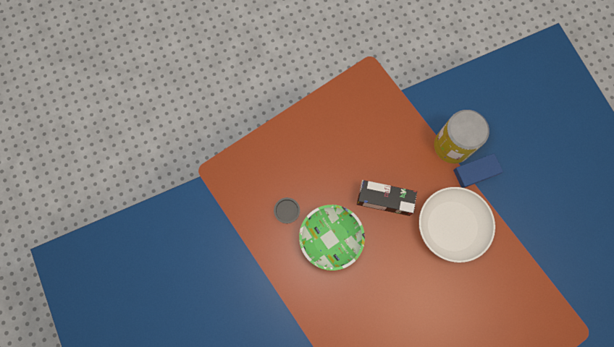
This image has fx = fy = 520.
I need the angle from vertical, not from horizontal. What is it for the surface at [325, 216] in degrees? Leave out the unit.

42

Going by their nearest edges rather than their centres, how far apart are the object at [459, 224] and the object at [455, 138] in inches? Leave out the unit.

2.1

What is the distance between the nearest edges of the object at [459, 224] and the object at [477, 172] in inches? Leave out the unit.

0.3

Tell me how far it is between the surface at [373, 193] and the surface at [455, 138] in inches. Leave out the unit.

6.9

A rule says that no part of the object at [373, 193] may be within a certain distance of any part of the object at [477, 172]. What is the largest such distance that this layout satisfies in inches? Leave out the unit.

3.7

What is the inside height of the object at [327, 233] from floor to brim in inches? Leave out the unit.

1.3

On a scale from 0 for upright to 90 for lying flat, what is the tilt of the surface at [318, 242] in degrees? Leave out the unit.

89

